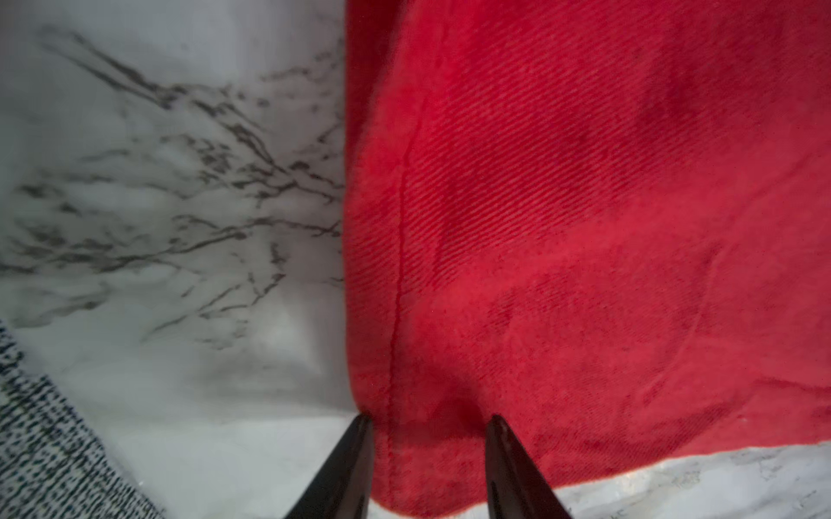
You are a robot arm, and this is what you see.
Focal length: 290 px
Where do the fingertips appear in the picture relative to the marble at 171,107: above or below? Below
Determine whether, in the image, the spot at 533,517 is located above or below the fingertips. Below
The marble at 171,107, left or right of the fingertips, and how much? 52 mm to the left
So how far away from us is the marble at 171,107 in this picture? Roughly 60 mm
